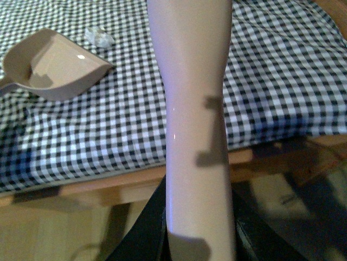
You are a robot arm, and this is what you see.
(1) Quick check: how far is the pinkish-beige scoop at <53, 65> from the small crumpled white paper wad at <98, 37> in centimeters? A rough figure will do. Reply in plain English.
Solution: Measured in 3D, the distance from the pinkish-beige scoop at <53, 65> to the small crumpled white paper wad at <98, 37> is 13 centimeters.
(2) Depth of the small crumpled white paper wad at <98, 37> from the viewer in centimeters? A rough figure will do. Reply in plain English.
Solution: Along the camera's viewing axis, the small crumpled white paper wad at <98, 37> is 52 centimeters out.
(3) Sanity check: how long is the small crumpled white paper wad at <98, 37> really in centimeters? A rough figure will do. Reply in plain English.
Solution: The true length of the small crumpled white paper wad at <98, 37>, not its pixel size, is 7 centimeters.
